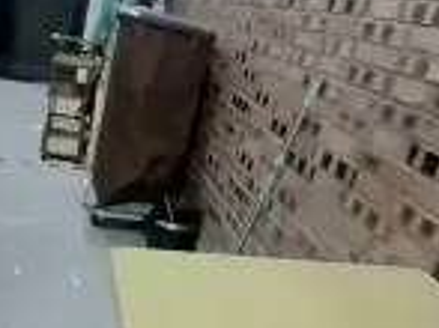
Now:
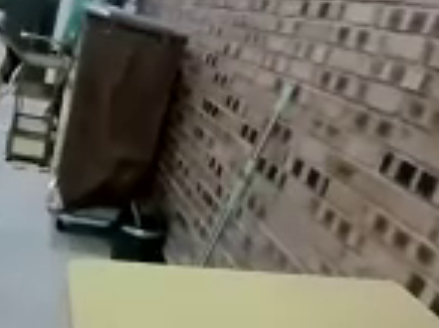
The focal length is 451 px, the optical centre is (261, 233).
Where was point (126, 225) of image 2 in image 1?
[160, 219]
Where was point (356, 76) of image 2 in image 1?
[382, 69]
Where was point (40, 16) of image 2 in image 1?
[69, 17]
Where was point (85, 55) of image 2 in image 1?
[116, 54]
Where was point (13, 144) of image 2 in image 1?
[47, 143]
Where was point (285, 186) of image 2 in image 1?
[314, 178]
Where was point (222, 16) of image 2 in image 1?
[249, 13]
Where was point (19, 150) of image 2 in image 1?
[53, 148]
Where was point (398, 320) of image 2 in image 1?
[423, 307]
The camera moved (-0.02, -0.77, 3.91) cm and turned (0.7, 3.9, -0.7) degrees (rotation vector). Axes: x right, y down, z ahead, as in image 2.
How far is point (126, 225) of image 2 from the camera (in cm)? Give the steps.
Match in image 1: (160, 219)
Lens distortion: small
With the camera's turn undone = (160, 219) rotated by (-0.7, -3.9, 0.7) degrees = (127, 223)
Disparity in y = 223 − 225 = -2 px, too small to triangulate
Estimated depth ≈ 195.1 cm
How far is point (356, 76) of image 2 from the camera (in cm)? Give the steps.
Match in image 1: (382, 69)
Lens distortion: too large to triangulate
Estimated depth ≈ 102.4 cm
